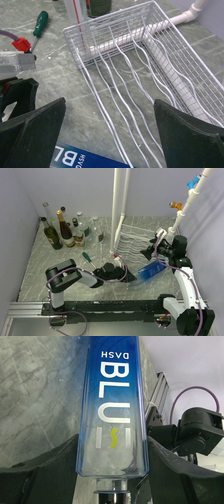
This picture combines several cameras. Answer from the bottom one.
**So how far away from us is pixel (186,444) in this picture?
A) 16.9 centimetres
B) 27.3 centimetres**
B)

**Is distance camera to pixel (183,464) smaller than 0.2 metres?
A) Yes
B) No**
A)

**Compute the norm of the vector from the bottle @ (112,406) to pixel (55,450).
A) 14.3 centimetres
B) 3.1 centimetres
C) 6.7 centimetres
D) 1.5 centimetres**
C)

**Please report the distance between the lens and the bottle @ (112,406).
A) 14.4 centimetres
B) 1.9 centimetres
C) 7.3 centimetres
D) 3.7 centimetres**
A)

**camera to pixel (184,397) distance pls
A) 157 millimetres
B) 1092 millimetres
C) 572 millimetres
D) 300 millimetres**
C)

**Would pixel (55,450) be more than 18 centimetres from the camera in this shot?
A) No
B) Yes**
A)

